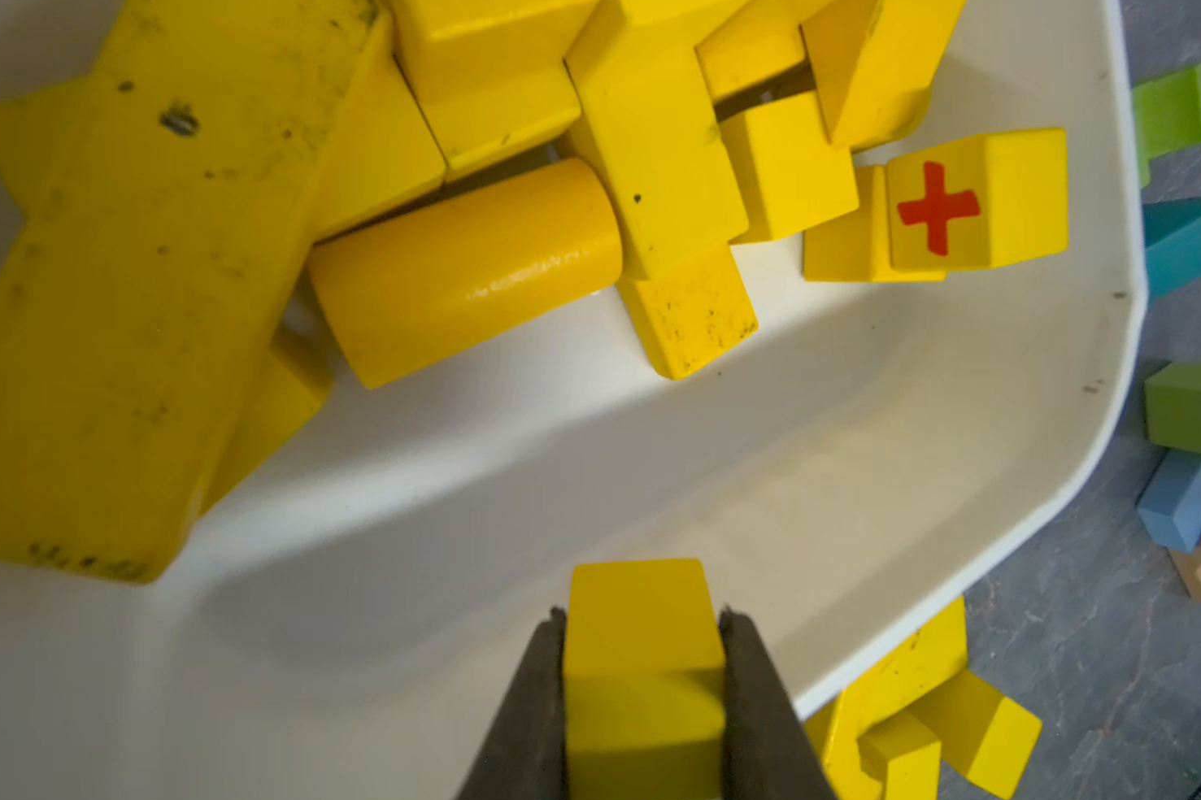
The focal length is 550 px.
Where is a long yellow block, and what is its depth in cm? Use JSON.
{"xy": [443, 276], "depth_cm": 10.9}
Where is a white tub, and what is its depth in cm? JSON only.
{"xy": [276, 692], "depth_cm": 11.9}
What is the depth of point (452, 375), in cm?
13.9
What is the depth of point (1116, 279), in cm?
14.2
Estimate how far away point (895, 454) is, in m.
0.163
